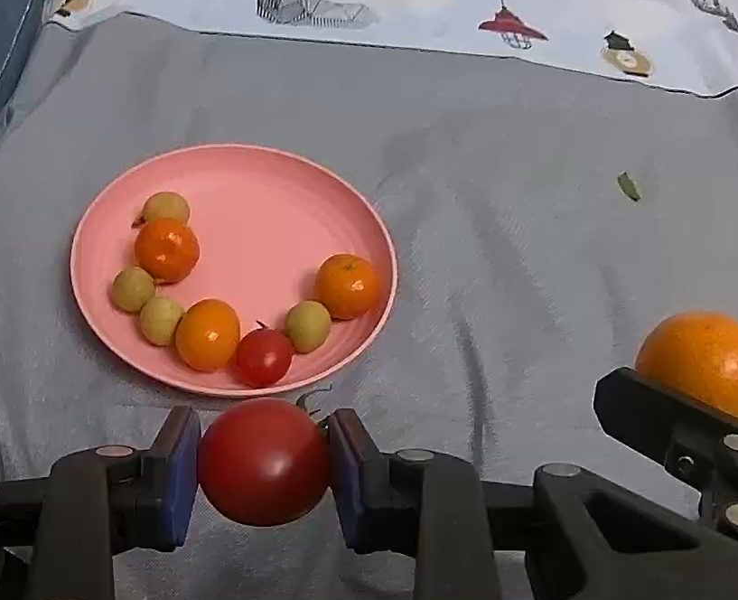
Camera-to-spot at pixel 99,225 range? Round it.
40 cm

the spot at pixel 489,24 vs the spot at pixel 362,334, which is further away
the spot at pixel 489,24

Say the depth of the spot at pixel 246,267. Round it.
42 cm

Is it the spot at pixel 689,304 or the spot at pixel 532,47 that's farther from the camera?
the spot at pixel 532,47

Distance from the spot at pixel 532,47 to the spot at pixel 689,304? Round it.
34 cm

